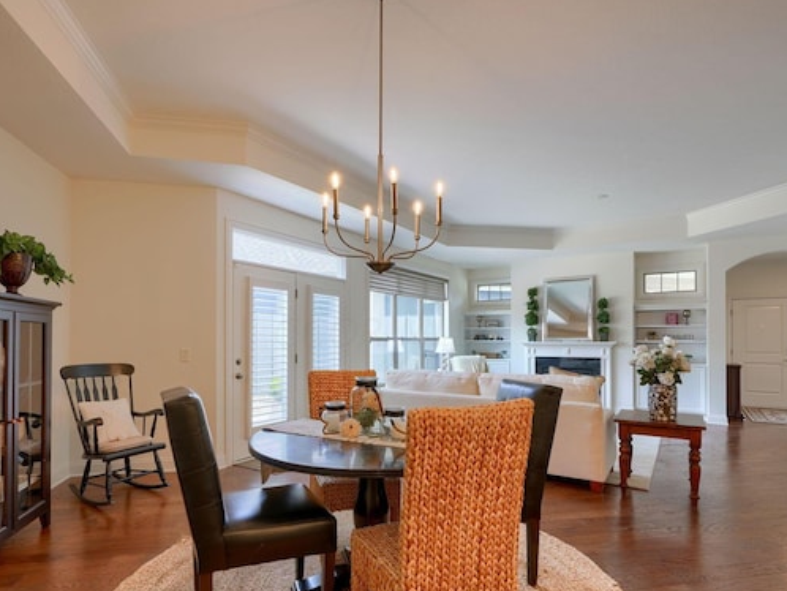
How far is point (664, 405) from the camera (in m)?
3.86
